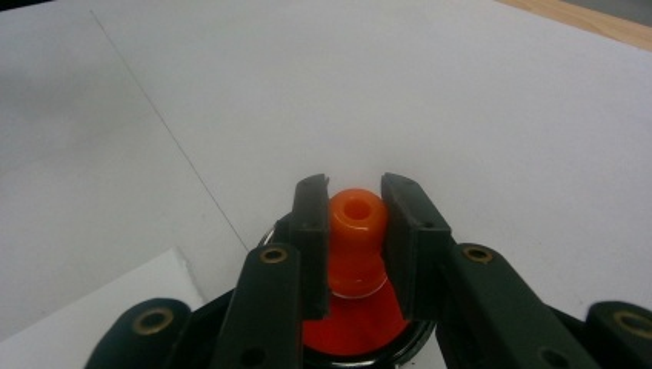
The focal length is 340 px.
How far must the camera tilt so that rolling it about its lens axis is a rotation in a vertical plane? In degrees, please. 50°
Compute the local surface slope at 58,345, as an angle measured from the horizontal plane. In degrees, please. 1°
